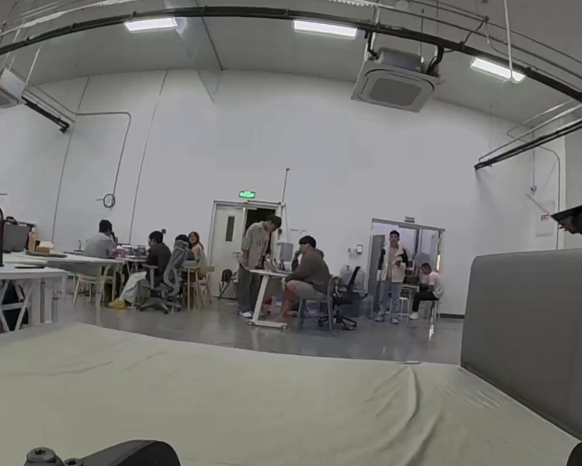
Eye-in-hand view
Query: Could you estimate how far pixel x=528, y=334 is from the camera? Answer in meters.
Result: 0.823 m
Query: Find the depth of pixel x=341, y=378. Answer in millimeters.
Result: 1093 mm
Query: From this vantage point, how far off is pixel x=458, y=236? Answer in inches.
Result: 279.4 in
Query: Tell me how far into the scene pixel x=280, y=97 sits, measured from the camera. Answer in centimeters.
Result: 761.2 cm
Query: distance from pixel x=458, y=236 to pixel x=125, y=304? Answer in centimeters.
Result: 686.3 cm
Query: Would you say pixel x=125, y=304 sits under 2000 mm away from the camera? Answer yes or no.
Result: no
